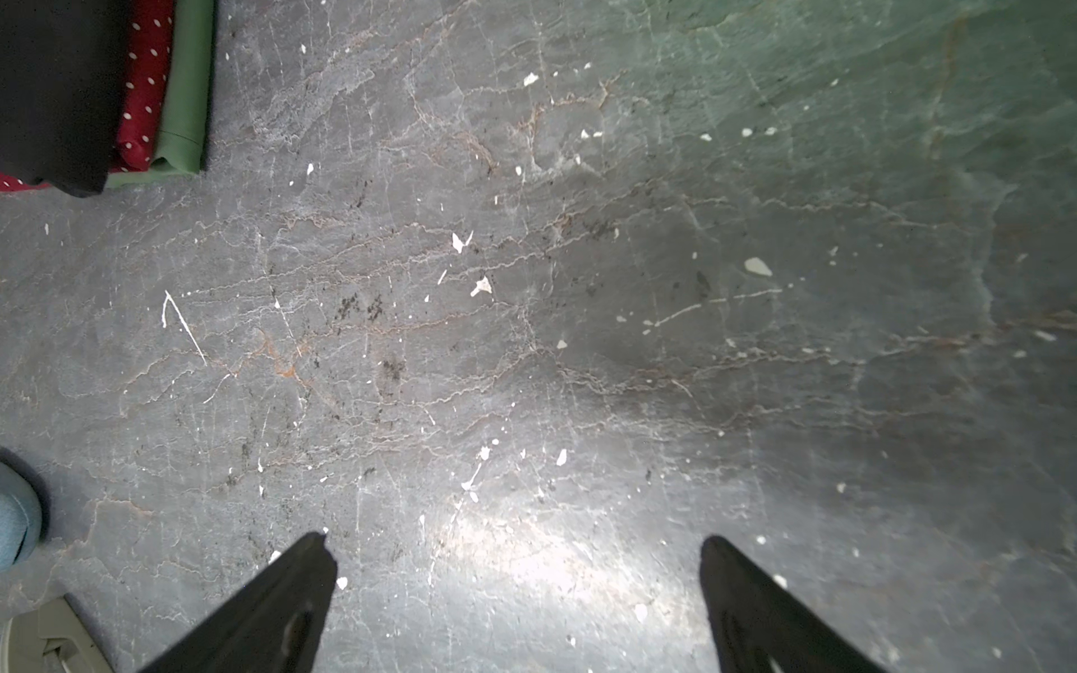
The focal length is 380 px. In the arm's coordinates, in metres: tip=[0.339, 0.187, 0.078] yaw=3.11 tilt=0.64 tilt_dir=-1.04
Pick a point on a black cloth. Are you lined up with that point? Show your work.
Black cloth: at (84, 73)
Going straight down, the gripper lands at: (580, 478)
Gap right in the picture ≈ -0.259 m
Gap up in the picture ≈ 0.191 m
Picture right, in the arm's axes = (cos(yaw), sin(yaw)) = (cos(3.11), sin(3.11)) = (-1.000, 0.032)
Picture up, in the arm's axes = (-sin(yaw), cos(yaw)) = (-0.032, -1.000)
Move = gap right × picture right + gap up × picture up = -0.259 × (-1.000, 0.032) + 0.191 × (-0.032, -1.000) = (0.253, -0.199) m
Goal = tip + move = (0.339, 0.187) + (0.253, -0.199) = (0.592, -0.012) m
Length of the move = √(0.253² + (-0.199)²) = 0.322 m
Lined up (within 0.02 m)? 0.322 ≥ 0.02, so no
